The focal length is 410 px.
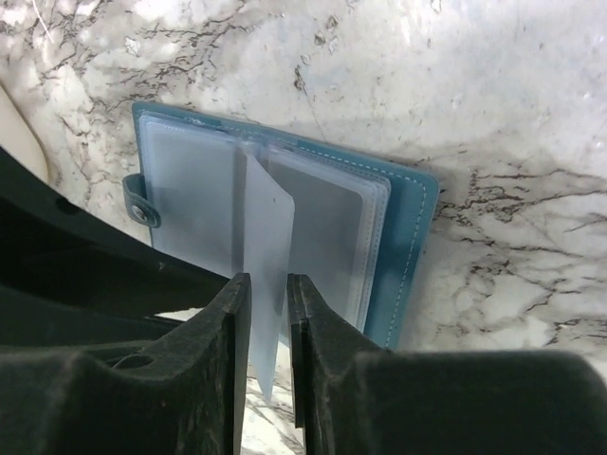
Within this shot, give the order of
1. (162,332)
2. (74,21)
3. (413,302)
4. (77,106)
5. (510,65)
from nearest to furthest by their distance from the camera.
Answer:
(510,65) < (162,332) < (413,302) < (74,21) < (77,106)

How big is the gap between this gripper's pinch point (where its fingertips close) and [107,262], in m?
0.07

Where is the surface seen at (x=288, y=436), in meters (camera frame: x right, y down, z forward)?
(-0.009, 0.130, 0.253)

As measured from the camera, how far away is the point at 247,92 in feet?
0.58

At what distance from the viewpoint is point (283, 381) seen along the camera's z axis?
237mm

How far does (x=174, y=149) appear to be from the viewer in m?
0.19

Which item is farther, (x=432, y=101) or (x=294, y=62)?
(x=294, y=62)

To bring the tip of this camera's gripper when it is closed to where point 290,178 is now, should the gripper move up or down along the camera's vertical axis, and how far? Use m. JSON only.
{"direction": "up", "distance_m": 0.039}

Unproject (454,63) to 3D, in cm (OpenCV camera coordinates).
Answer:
(4.8, -5.2, 13.2)

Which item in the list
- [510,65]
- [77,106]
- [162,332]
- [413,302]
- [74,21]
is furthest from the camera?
[77,106]

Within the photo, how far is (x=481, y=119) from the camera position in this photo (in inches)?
5.27

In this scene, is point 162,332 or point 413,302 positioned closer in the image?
point 162,332

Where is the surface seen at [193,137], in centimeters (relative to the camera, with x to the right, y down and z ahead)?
(-5.0, -4.1, 18.6)

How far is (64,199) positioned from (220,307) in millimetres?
92

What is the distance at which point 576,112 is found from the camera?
4.73 inches

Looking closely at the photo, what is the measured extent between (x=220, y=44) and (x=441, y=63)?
0.09 metres

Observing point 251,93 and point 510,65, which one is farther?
point 251,93

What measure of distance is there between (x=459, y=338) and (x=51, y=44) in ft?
0.89

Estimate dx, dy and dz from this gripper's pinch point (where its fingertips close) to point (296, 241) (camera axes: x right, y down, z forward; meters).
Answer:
(0.009, -0.013, 0.028)

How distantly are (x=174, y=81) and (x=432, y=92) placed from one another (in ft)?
0.41

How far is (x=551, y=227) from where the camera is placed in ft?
0.44

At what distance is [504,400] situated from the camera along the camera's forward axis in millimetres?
32

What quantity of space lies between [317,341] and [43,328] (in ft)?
0.30

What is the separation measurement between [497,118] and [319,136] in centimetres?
6.5

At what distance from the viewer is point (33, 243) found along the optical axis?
0.15 m

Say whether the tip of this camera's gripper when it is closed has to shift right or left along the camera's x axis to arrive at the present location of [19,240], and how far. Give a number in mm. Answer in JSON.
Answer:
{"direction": "left", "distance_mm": 93}

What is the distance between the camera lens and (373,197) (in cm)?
14.8
